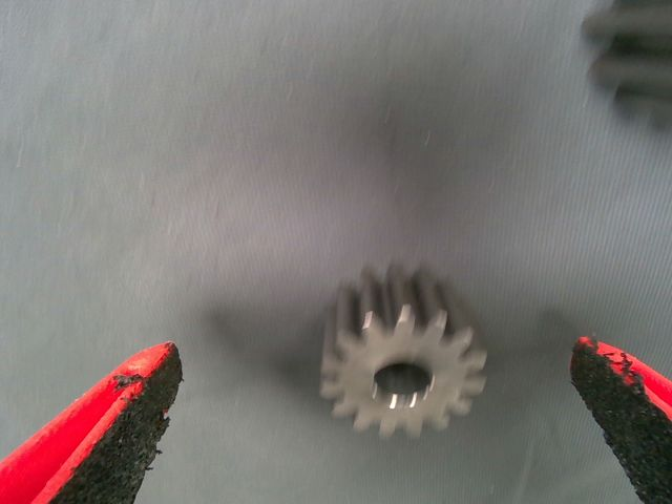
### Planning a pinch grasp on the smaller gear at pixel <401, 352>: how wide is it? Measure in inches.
1.6

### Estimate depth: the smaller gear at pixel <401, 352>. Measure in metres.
0.099

